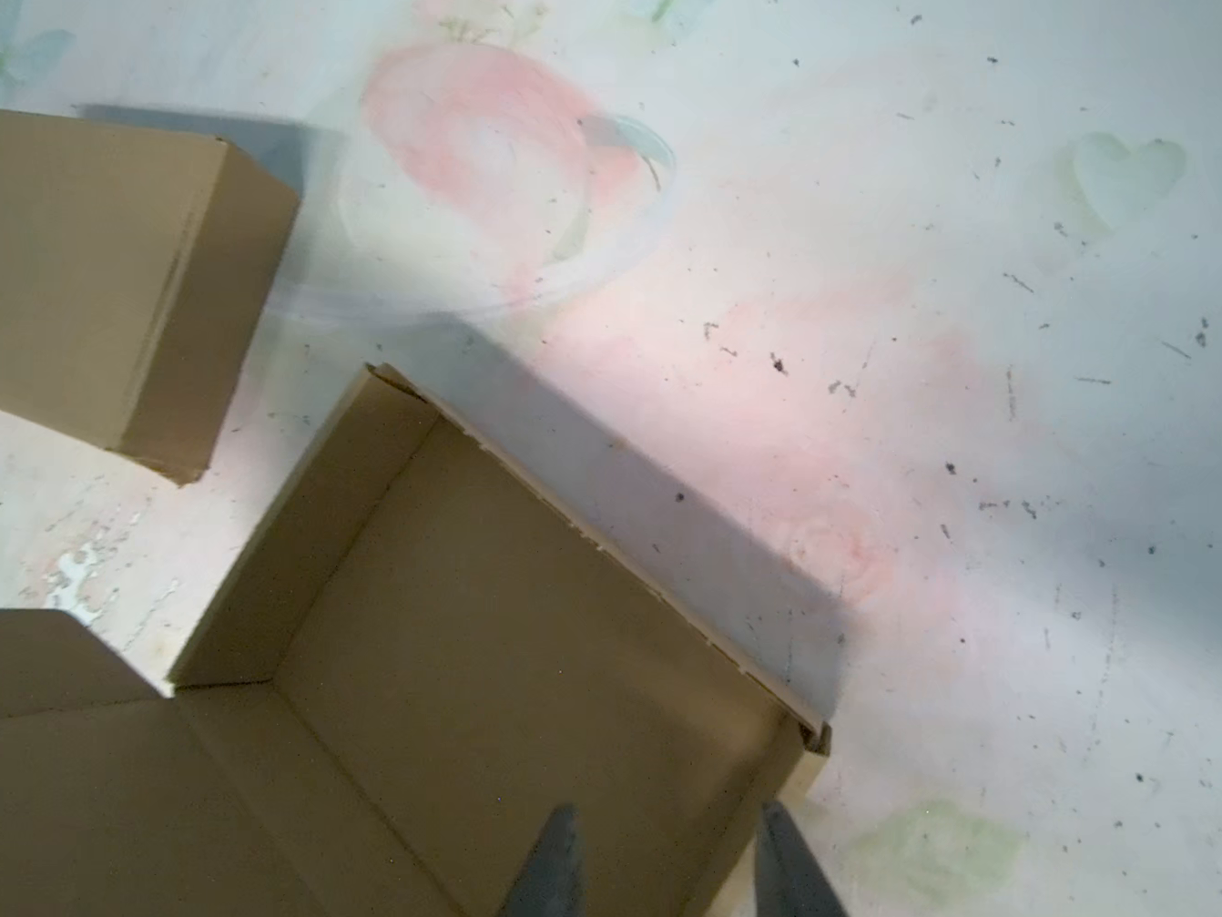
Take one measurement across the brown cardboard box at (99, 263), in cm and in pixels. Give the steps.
Actual size ≈ 13.9 cm
Edges: (36, 421), (153, 130)
Apparent size = √((153 - 36)² + (421 - 130)²) = 314 px
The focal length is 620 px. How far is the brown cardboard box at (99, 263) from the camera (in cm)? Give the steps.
Depth = focal length × actual size / apparent size = 620 × 13.9 / 314 = 27.4 cm
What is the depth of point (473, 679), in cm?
24.4
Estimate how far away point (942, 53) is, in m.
0.238
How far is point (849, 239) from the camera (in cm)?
23.5
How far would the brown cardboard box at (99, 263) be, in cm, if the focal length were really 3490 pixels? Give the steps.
Depth = focal length × actual size / apparent size = 3490 × 13.9 / 314 = 154.5 cm
